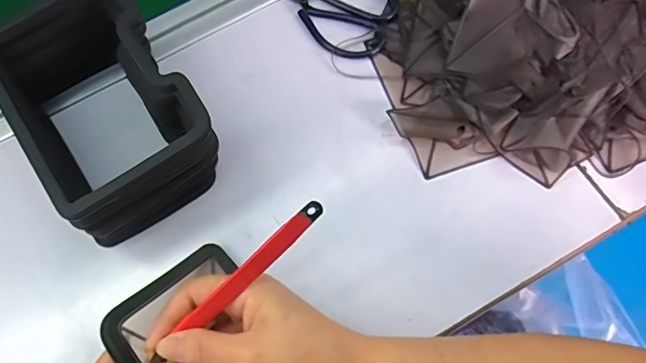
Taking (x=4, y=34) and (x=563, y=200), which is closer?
(x=4, y=34)

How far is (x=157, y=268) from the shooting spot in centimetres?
34.4

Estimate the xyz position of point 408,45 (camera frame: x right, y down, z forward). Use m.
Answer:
(0.069, -0.111, 0.414)

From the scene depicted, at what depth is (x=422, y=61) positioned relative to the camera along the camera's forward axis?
408mm

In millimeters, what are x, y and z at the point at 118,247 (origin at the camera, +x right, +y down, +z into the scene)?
(-153, 50, 346)

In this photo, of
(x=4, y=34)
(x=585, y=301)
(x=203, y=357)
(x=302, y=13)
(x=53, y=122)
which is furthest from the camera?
(x=585, y=301)

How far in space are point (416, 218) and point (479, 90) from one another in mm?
112

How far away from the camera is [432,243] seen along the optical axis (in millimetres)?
368

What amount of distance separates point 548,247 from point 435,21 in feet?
0.643

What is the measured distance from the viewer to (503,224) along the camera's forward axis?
0.381 meters

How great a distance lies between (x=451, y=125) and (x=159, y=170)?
0.220 m

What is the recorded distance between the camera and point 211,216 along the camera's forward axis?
14.14 inches

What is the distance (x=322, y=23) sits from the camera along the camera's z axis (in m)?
0.418

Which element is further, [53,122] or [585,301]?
[585,301]

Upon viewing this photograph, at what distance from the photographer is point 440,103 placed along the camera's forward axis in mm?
396

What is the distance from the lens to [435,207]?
1.239ft

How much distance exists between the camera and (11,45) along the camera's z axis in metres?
0.310

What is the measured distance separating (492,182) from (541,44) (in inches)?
4.27

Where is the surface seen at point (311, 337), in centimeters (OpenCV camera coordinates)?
(-0.7, 8.7, 26.6)

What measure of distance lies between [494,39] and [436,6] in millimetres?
54

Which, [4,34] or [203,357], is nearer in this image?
[203,357]

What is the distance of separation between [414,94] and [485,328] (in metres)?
0.540

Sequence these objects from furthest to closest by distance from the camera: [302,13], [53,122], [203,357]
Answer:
[302,13] → [53,122] → [203,357]
